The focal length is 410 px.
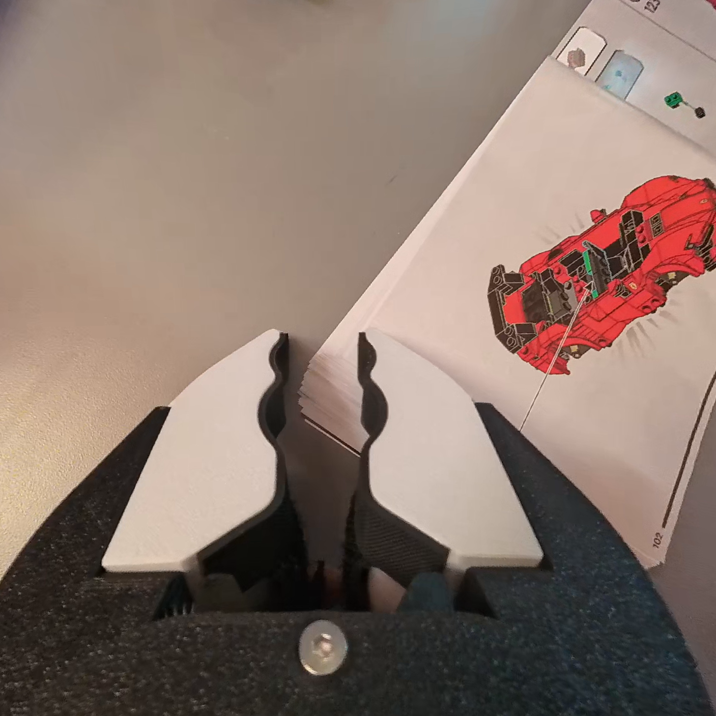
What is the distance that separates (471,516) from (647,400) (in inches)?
5.18

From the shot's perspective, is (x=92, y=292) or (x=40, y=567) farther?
(x=92, y=292)

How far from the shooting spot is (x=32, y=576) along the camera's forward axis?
5.7 centimetres

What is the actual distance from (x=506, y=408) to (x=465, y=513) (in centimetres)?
9.1

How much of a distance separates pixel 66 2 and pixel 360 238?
0.538 feet

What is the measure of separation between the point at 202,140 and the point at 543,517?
0.175m

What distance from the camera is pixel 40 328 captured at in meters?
0.130

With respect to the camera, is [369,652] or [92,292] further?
[92,292]

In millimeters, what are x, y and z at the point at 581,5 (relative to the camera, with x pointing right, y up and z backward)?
(118, 188, -232)

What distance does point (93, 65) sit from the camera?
0.532 ft

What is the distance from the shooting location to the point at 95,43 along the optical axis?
165mm

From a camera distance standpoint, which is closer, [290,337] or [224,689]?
[224,689]

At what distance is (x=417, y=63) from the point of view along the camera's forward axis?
0.198 meters

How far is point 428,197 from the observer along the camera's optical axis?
0.177 metres

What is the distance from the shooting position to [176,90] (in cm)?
16.7

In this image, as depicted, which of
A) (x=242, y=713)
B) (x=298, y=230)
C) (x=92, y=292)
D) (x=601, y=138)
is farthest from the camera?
(x=601, y=138)

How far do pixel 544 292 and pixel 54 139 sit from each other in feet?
0.660

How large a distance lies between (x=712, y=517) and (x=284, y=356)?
0.167 meters

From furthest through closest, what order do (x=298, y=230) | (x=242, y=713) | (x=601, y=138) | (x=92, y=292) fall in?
(x=601, y=138), (x=298, y=230), (x=92, y=292), (x=242, y=713)

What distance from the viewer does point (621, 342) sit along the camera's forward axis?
17.0 centimetres

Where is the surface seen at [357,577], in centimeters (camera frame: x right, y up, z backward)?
(-0.1, -6.9, -12.8)

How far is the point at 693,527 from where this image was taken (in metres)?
0.158

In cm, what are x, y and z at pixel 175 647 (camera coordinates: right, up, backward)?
(-2.2, -3.5, -4.8)
